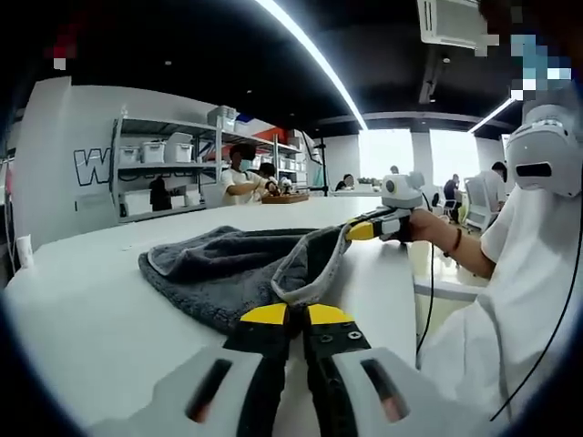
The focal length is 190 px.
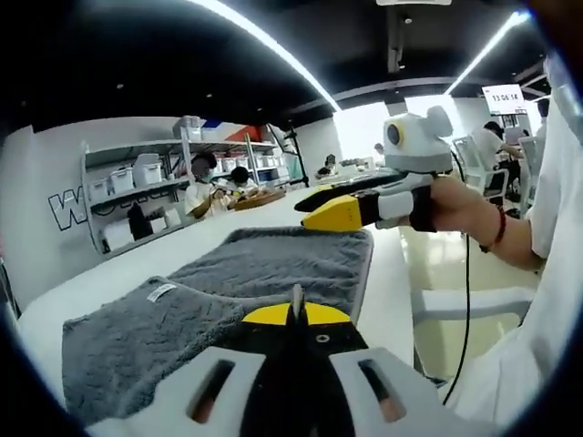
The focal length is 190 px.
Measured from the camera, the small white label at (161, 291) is 21 centimetres away.
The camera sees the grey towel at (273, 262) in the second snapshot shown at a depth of 27 centimetres.
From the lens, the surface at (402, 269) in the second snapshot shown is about 18 centimetres away.
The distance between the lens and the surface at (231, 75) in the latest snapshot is 242 centimetres.
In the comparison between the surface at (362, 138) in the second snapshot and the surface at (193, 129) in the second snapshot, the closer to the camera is the surface at (193, 129) in the second snapshot.
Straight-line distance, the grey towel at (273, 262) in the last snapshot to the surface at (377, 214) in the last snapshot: 17 centimetres.
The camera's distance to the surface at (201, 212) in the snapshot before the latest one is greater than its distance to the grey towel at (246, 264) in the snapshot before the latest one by 87 centimetres.
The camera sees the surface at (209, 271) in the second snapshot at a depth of 28 centimetres.
